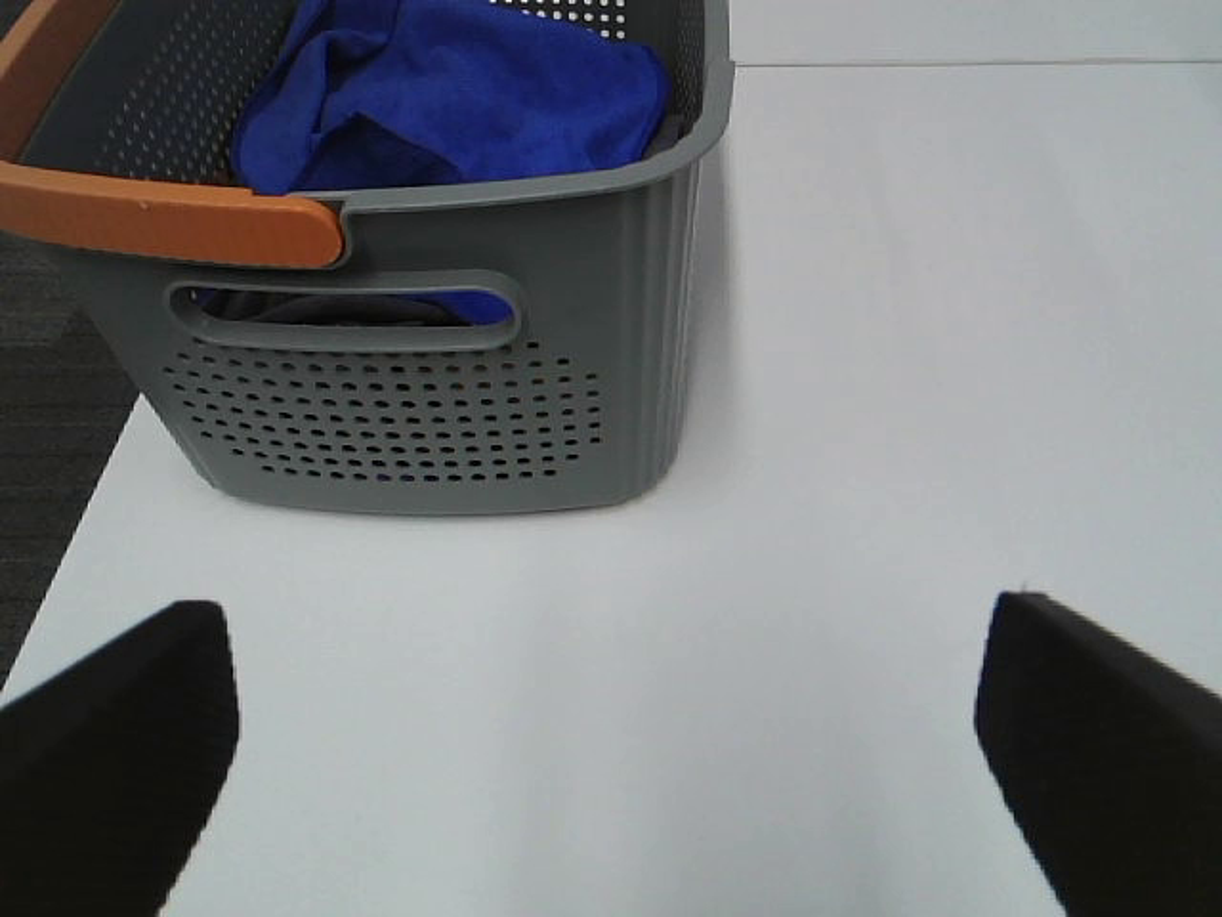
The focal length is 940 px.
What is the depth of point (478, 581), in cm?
41.6
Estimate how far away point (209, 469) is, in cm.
42.0
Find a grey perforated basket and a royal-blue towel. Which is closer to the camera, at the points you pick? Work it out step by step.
Grey perforated basket: at (421, 413), depth ≈ 36.9 cm
Royal-blue towel: at (449, 96), depth ≈ 52.5 cm
Compare the depths: 36.9 < 52.5
Answer: grey perforated basket
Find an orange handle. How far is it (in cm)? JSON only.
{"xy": [172, 211], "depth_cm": 28.4}
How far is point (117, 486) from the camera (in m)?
0.454
